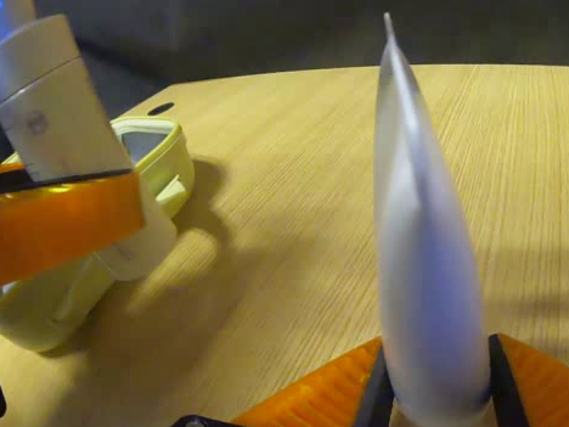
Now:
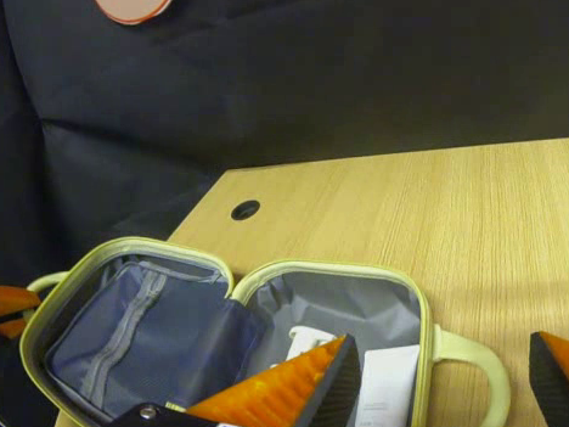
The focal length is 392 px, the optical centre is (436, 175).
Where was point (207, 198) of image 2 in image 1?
[141, 104]
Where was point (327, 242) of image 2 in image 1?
[195, 134]
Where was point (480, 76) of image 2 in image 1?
out of view
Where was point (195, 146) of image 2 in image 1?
[145, 58]
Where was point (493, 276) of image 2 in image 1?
[289, 166]
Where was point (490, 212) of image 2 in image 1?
[334, 115]
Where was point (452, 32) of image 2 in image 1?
out of view
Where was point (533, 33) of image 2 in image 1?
out of view
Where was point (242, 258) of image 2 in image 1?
hidden
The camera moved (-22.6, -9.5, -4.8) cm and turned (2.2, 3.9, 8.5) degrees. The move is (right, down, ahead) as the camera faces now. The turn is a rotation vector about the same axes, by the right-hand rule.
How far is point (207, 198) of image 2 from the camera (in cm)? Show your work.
Match in image 1: (141, 104)
Lens distortion: too large to triangulate
Depth by eye ≈ 62.9 cm
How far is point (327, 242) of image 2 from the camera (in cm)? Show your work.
Match in image 1: (195, 134)
Lens distortion: too large to triangulate
Depth by eye ≈ 49.0 cm
